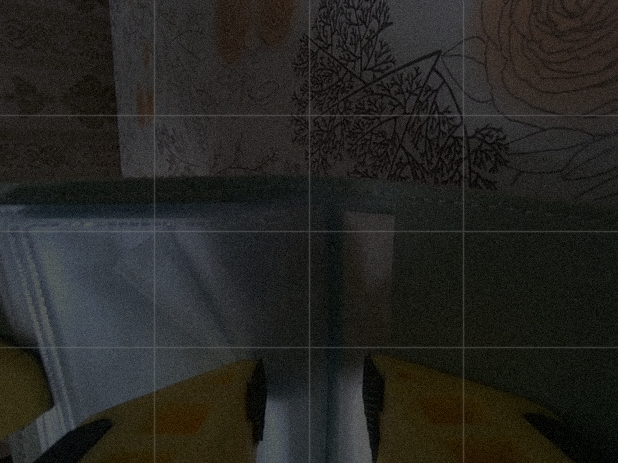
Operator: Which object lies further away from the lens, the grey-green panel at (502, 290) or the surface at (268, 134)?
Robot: surface at (268, 134)
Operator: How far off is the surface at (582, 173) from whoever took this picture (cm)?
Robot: 6.2
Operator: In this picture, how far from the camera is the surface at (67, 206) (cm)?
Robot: 7.6
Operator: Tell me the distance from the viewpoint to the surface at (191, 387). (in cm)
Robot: 7.4
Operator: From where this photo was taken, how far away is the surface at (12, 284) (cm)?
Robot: 7.9
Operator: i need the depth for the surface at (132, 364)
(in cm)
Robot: 8.7
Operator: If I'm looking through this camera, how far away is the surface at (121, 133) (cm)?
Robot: 45.1
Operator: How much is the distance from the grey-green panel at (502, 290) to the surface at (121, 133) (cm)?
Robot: 48.4
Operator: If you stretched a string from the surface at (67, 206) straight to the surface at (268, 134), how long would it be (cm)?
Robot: 8.8
